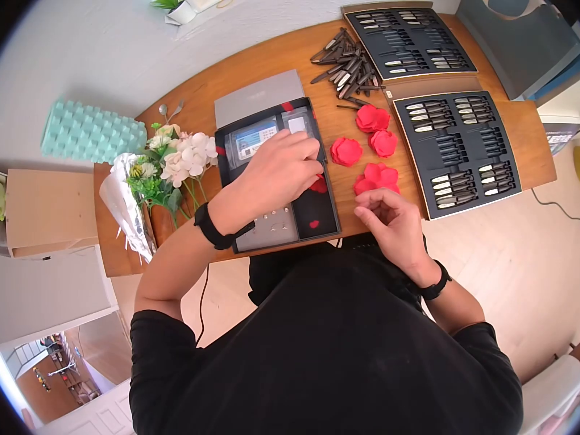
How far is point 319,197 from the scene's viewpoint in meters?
0.404

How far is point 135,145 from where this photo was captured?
0.477m

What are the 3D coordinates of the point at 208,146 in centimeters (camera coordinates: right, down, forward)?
(-16.1, -13.9, 40.2)

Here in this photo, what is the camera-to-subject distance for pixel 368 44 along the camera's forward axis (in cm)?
33.2

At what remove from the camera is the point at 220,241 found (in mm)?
304

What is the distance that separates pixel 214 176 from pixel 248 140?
0.101 m

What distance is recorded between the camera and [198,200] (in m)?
0.467

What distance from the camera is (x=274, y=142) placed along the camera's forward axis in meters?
0.301

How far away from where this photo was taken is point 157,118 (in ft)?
1.639

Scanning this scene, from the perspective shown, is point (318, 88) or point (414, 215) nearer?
point (414, 215)

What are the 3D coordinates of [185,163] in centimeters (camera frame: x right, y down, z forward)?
(-19.3, -10.0, 37.1)

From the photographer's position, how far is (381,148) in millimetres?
342

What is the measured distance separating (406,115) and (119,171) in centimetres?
63.7

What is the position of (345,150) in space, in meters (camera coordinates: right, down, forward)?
(0.095, -0.118, 0.368)

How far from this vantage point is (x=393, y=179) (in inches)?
13.94

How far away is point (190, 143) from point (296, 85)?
23.1cm

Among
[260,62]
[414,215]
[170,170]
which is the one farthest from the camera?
[260,62]

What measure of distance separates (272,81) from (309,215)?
0.274 meters

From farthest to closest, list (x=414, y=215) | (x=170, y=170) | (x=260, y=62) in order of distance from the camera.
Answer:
1. (x=260, y=62)
2. (x=170, y=170)
3. (x=414, y=215)

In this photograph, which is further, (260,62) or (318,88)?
(260,62)

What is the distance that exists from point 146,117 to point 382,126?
24.65 inches

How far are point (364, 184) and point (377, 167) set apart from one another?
4.0cm
